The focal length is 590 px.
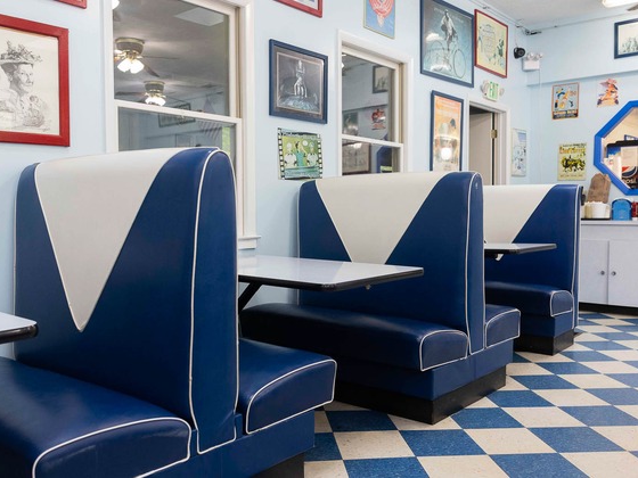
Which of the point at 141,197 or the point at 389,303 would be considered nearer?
the point at 141,197

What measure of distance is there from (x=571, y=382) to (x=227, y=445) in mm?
2575

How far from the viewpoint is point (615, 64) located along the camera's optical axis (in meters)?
6.37

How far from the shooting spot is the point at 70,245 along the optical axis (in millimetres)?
2028

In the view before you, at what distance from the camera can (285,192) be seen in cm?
382

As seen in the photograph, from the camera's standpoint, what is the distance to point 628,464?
8.06ft

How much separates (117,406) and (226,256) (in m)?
0.52

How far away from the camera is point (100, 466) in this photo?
1.44m

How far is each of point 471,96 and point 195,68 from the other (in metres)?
3.31

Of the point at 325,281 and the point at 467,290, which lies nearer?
the point at 325,281

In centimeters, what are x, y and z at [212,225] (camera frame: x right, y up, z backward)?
(-31, 4, -171)

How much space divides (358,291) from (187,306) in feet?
5.60

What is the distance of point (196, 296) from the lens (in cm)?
167

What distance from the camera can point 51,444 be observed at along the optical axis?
53.9 inches

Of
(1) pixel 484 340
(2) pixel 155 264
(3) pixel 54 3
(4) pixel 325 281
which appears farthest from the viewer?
(1) pixel 484 340

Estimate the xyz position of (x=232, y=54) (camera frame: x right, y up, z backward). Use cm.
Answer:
(-52, 112, -355)

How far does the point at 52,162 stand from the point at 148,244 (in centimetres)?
79

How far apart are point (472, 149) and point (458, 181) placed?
3938 millimetres

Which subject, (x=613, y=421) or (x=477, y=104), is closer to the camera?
(x=613, y=421)

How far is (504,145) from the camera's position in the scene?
6.53 m

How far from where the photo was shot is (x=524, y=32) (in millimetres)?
6803

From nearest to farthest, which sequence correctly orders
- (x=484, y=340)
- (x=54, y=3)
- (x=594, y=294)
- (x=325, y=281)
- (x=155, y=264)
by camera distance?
(x=155, y=264), (x=325, y=281), (x=54, y=3), (x=484, y=340), (x=594, y=294)

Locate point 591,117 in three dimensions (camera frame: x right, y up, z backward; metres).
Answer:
(2.99, 1.33, -6.60)
